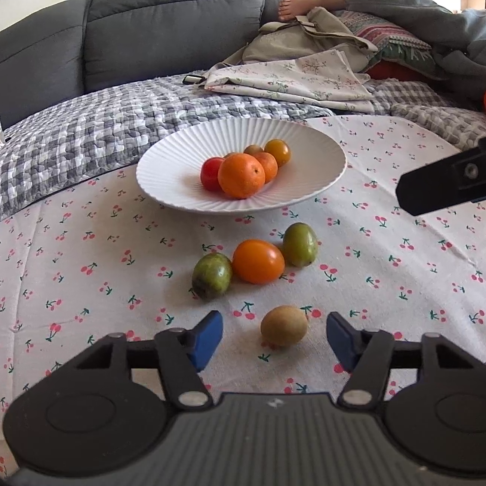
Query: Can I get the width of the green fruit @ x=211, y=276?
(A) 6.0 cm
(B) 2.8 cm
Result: B
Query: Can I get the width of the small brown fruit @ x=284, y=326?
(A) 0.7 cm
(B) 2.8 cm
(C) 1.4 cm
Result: B
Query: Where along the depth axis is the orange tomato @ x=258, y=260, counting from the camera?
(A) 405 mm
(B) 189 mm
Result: B
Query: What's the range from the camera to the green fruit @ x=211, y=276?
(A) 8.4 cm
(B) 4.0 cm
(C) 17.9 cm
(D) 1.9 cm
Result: C
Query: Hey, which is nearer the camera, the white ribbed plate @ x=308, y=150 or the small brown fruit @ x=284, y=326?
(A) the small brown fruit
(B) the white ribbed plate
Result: A
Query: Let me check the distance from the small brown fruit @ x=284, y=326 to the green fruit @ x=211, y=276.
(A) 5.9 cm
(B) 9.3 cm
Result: A
